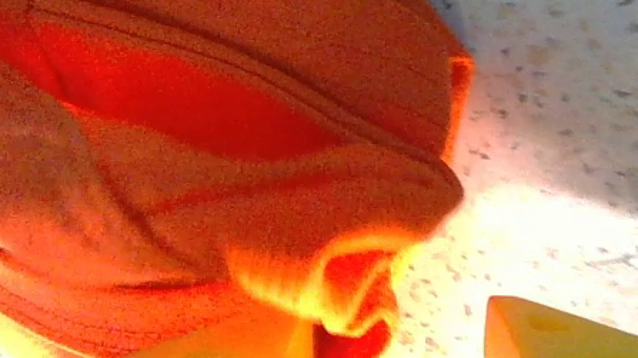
**Relative to the gripper's current aim, how far over and up or down is the fabric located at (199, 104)?
a. right 37 millimeters, then down 30 millimeters
b. left 37 millimeters, then down 30 millimeters
c. right 37 millimeters, then up 30 millimeters
d. left 37 millimeters, then up 30 millimeters**
d

**Guess how far the fabric is from the lens.
a. 101 millimeters
b. 60 millimeters**
a

